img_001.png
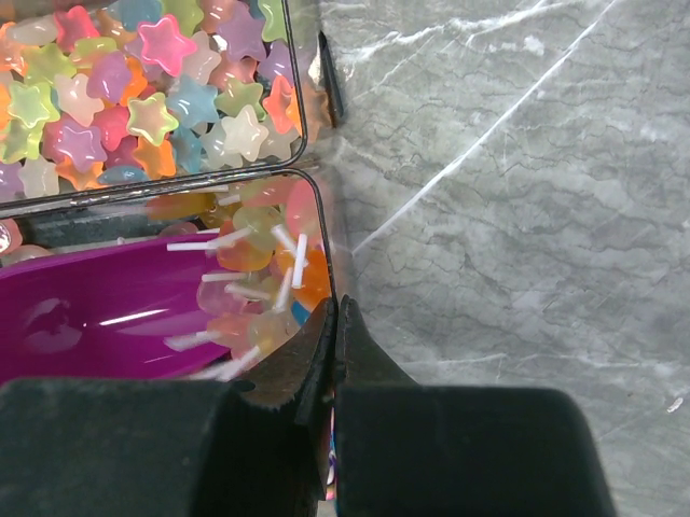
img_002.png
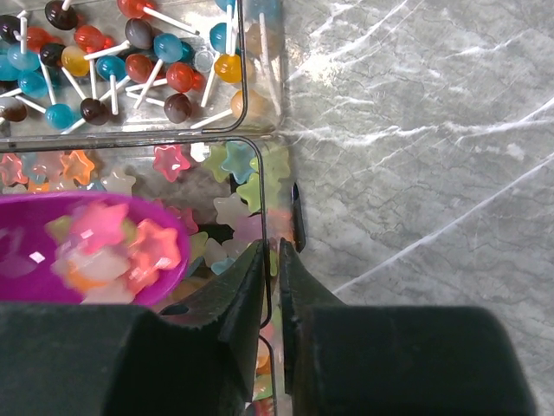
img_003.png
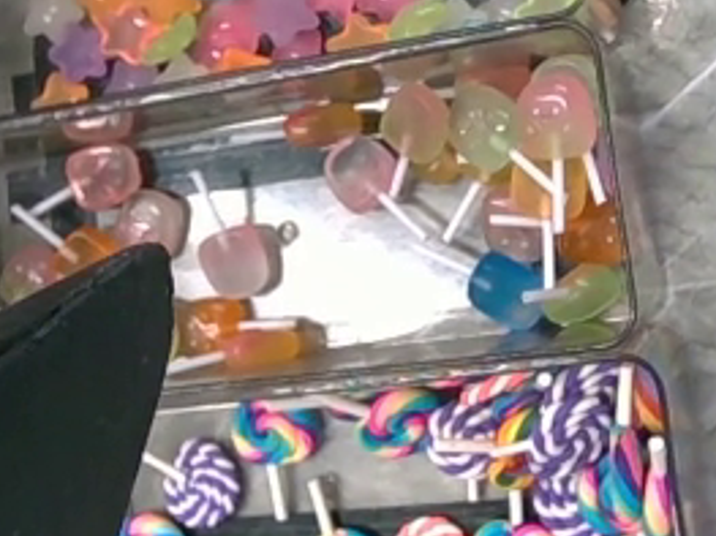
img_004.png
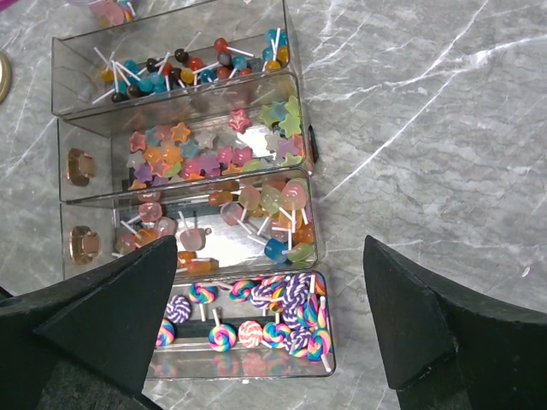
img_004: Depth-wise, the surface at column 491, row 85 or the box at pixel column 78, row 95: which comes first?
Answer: The surface at column 491, row 85
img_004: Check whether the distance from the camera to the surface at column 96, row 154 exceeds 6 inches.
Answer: Yes
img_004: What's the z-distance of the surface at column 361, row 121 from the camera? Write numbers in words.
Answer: Twelve inches
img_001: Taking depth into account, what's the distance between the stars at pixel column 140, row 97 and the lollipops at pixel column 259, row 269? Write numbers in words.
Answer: Three inches
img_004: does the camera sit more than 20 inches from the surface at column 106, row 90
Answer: No
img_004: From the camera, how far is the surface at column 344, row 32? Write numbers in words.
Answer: Thirteen inches
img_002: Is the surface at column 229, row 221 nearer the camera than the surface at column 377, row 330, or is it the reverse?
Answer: The surface at column 377, row 330
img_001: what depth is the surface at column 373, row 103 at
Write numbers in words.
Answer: Seven inches
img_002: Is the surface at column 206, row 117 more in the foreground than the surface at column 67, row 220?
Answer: No
